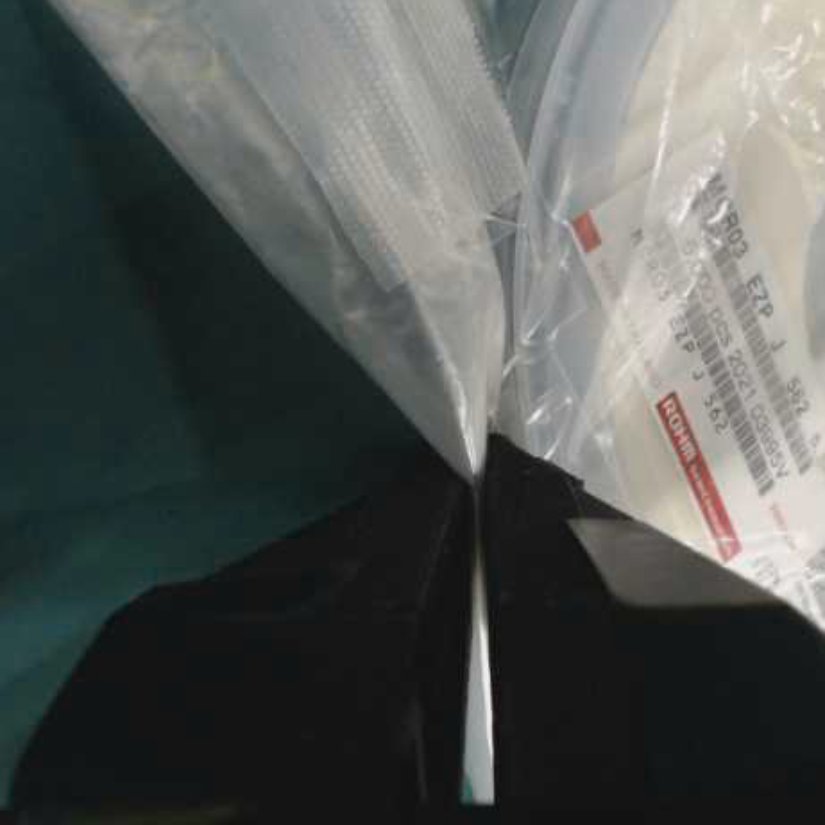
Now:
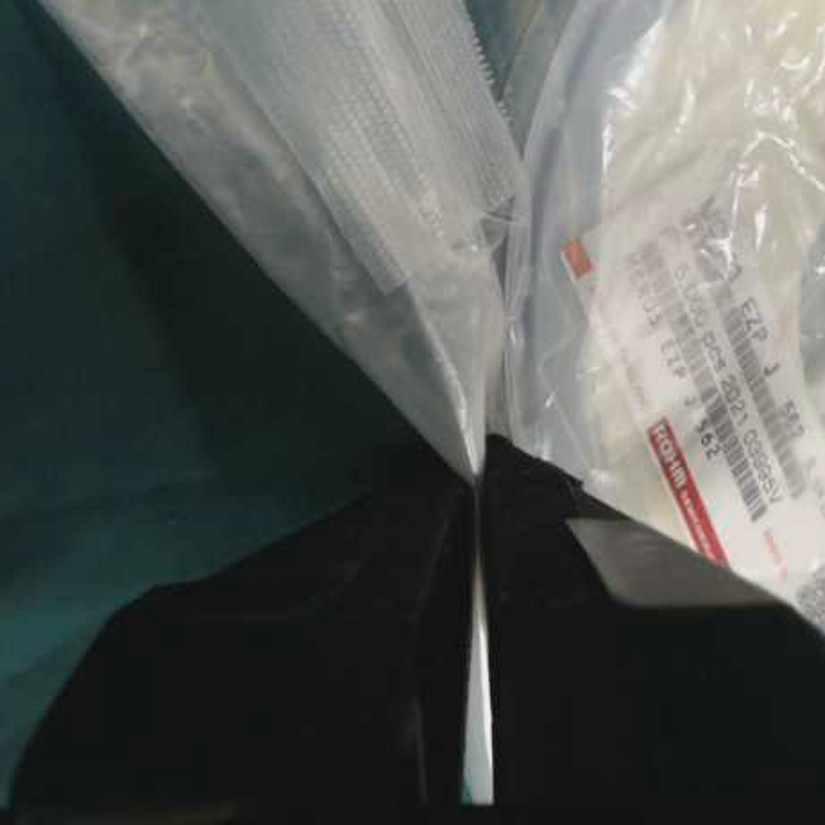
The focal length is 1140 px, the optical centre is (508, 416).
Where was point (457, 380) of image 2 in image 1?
[457, 379]
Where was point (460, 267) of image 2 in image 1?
[462, 267]
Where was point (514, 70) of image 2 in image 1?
[516, 67]
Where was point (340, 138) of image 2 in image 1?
[343, 136]
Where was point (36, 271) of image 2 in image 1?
[38, 267]
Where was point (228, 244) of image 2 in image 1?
[230, 241]
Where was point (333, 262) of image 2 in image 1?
[335, 260]
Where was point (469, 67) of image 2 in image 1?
[472, 66]
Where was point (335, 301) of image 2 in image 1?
[336, 299]
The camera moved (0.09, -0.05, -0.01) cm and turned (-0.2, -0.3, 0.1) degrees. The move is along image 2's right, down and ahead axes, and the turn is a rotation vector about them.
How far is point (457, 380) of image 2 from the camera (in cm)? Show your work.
Match in image 1: (457, 379)
Lens distortion: small
Corrected for the turn = (457, 379) rotated by (0.2, 0.3, -0.1) degrees = (463, 375)
Disparity in x = 463 − 457 = 6 px, too small to triangulate
Estimated depth ≈ 14.7 cm
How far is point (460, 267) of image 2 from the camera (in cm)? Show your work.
Match in image 1: (462, 267)
Lens distortion: small
Corrected for the turn = (462, 267) rotated by (0.2, 0.3, -0.1) degrees = (468, 263)
Disparity in x = 468 − 460 = 8 px, too small to triangulate
Estimated depth ≈ 15.1 cm
